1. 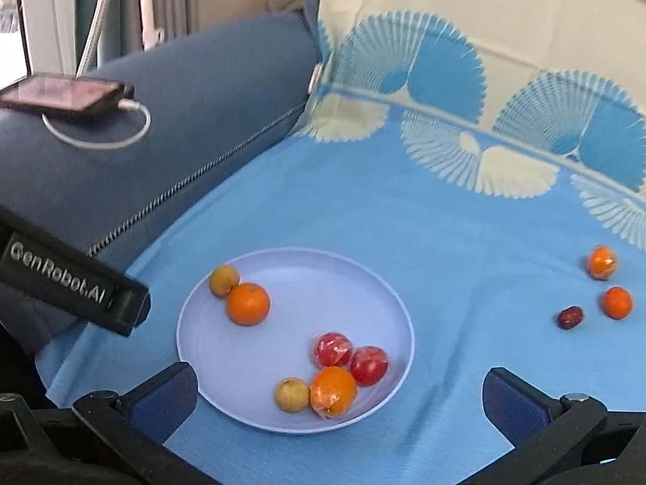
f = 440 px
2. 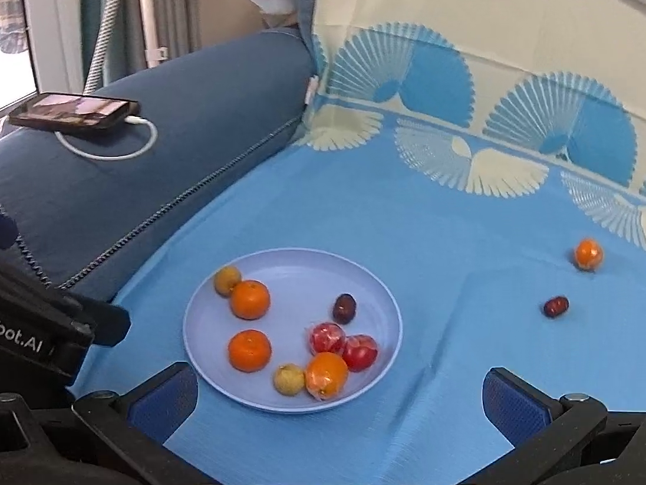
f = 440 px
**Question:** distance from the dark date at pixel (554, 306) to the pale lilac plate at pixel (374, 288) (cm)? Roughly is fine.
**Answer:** 20

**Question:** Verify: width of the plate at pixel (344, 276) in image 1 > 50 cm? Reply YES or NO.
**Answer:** NO

